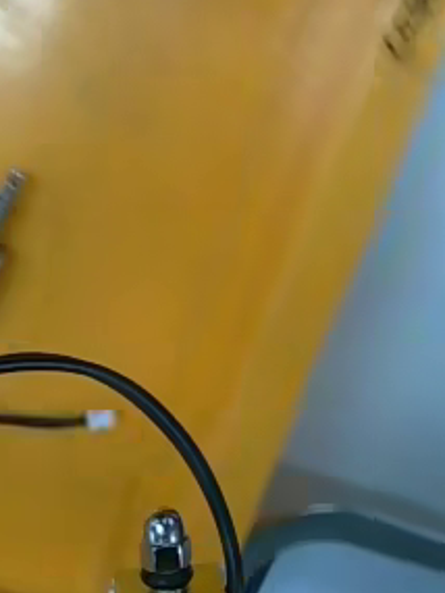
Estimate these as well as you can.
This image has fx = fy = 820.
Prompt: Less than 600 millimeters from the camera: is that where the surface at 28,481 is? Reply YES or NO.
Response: YES.

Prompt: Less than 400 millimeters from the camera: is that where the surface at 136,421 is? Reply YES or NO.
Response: YES.

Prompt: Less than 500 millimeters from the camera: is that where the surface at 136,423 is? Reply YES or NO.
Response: YES.

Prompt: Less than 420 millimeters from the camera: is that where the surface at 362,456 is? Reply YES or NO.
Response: YES.

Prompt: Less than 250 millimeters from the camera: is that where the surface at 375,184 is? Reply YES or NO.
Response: YES.

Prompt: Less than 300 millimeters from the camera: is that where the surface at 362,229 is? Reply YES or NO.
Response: YES.

